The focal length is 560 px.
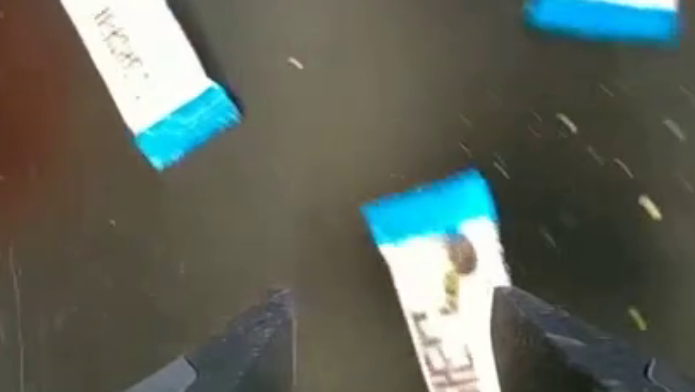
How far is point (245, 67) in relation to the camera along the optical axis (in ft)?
0.543

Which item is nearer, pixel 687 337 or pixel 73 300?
pixel 687 337

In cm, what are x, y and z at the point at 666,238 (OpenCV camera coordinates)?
(8.3, 1.1, 14.6)

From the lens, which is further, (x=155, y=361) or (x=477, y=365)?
(x=155, y=361)

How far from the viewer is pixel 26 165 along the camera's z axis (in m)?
0.182

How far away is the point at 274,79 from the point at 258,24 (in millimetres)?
17

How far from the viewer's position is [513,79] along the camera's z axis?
151 mm

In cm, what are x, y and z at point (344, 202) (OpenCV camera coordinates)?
(-0.1, 0.2, 16.2)

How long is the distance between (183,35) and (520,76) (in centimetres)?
9.6

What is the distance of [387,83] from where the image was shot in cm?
15.8

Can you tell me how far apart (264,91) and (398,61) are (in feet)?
0.131

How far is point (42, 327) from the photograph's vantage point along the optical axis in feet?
0.605

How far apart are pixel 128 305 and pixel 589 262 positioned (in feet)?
0.459

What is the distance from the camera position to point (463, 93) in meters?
0.154

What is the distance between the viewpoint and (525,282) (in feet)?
0.504

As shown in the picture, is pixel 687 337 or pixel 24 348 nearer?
pixel 687 337

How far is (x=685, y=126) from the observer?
5.67 inches

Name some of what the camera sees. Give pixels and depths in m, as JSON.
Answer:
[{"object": "blue-and-white candy", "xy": [455, 355], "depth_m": 0.156}]
